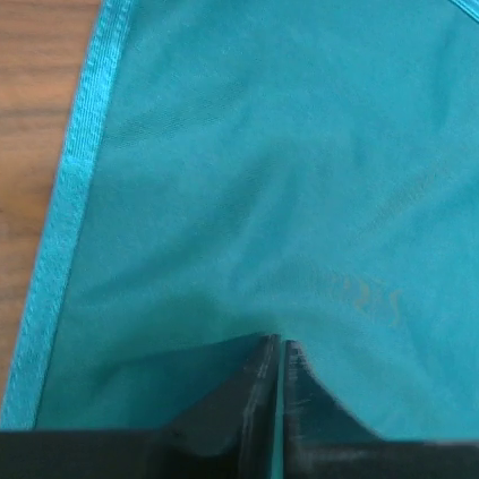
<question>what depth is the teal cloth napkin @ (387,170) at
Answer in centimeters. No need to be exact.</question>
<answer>18 centimeters.</answer>
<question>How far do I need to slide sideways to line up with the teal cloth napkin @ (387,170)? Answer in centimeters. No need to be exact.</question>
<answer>Right by 4 centimeters.</answer>
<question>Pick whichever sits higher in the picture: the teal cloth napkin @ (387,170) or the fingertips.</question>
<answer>The teal cloth napkin @ (387,170).</answer>
